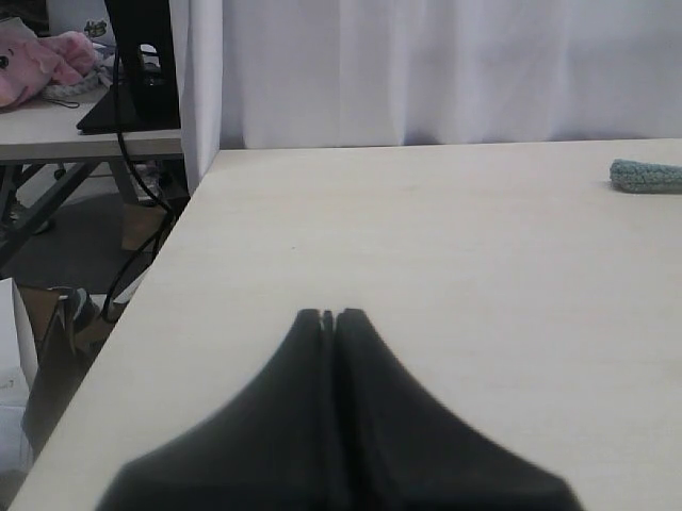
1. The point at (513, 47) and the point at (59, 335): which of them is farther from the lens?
The point at (59, 335).
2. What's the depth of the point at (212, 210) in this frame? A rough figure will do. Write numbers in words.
Fifty-six centimetres.
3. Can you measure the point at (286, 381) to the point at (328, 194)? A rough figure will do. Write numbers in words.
Fifty centimetres.
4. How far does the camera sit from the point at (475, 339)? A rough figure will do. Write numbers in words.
Thirty-eight centimetres.
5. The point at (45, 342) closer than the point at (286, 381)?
No.
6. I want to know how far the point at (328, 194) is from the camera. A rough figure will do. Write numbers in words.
Fifty-eight centimetres.
